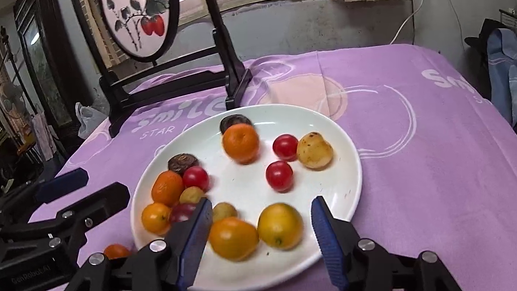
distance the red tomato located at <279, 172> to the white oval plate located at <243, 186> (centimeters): 5.2
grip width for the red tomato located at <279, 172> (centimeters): 2.7
